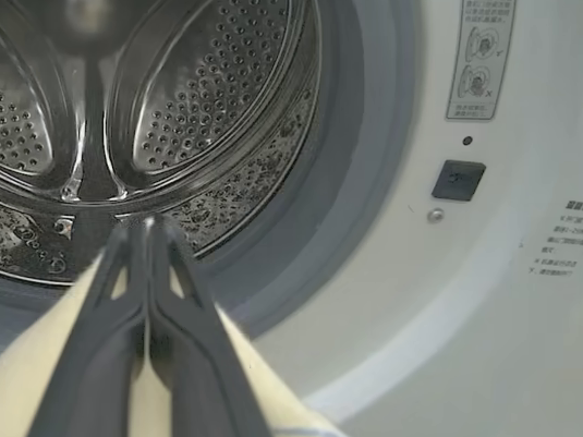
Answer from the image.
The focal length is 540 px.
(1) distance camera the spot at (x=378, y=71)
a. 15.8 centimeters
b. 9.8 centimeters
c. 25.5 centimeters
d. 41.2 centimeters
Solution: c
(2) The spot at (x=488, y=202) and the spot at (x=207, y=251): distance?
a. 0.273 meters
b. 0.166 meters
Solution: b
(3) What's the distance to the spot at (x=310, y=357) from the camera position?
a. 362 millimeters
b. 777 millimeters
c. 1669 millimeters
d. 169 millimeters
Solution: a
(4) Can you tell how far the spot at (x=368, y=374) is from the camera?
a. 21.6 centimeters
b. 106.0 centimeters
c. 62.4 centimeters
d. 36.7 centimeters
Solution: d
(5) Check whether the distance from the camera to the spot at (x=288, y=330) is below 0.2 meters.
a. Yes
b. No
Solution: b
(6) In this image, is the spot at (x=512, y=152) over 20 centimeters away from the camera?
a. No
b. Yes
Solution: b
